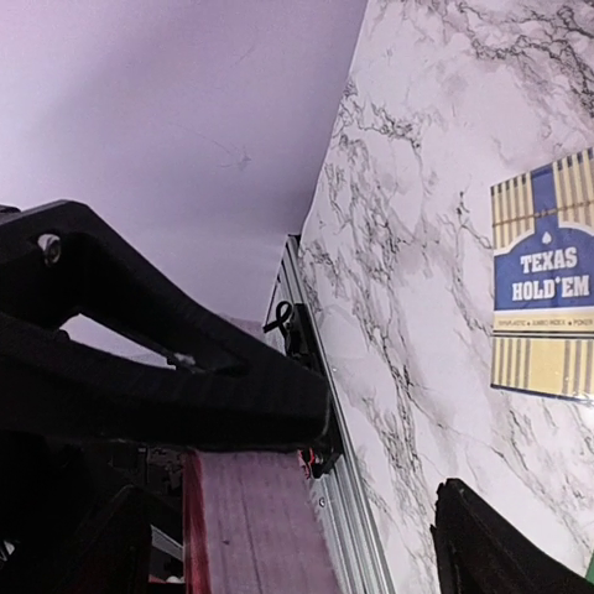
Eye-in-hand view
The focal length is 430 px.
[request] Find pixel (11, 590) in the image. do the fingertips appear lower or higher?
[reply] higher
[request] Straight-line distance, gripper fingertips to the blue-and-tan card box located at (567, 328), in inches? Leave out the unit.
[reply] 4.4
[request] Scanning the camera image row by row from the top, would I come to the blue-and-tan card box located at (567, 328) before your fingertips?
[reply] yes
